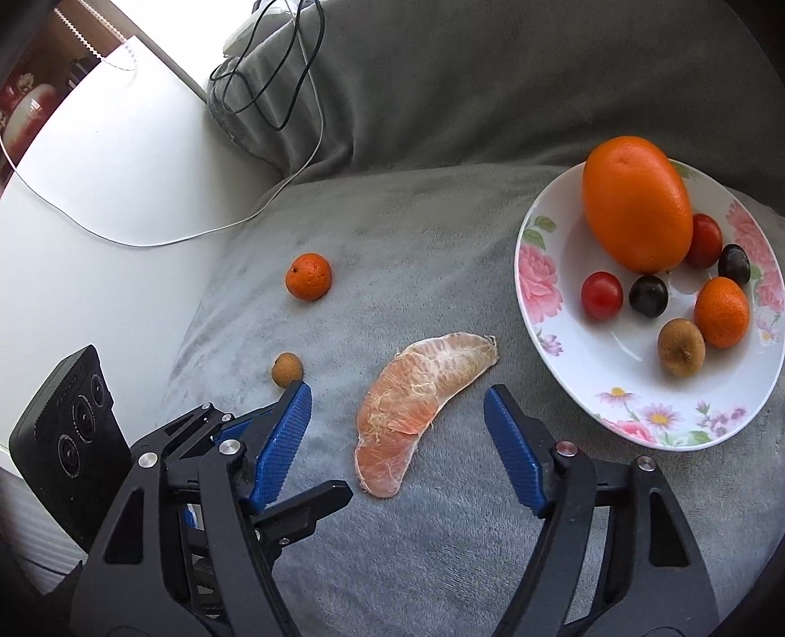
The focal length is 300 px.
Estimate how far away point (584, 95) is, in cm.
15.0
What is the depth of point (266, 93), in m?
0.263
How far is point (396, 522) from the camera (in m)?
0.140
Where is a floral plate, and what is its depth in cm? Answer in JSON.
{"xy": [540, 275], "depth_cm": 14.6}
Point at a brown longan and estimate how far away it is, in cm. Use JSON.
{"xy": [287, 370], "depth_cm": 21.6}
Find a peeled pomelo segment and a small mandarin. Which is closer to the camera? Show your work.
Peeled pomelo segment: at (417, 407), depth ≈ 15.4 cm
Small mandarin: at (308, 276), depth ≈ 23.8 cm
Depths: 15.4 < 23.8
Answer: peeled pomelo segment
